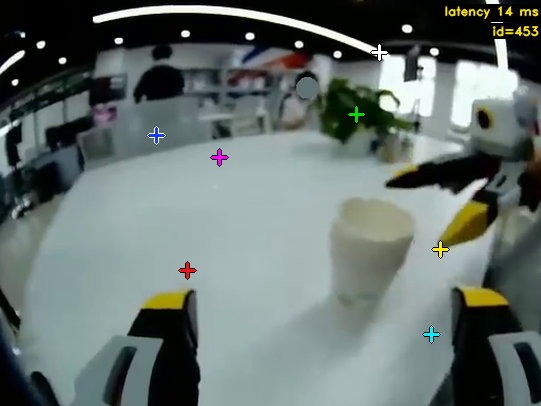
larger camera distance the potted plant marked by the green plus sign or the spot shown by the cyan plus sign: potted plant marked by the green plus sign
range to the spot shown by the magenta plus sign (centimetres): 82.0
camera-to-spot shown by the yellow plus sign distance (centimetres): 28.2
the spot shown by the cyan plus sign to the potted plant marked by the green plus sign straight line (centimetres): 72.1
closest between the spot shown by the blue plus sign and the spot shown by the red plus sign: spot shown by the red plus sign
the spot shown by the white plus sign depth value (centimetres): 437.3
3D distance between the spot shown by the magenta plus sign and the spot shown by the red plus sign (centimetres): 59.7
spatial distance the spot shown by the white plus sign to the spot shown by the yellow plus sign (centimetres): 620.2
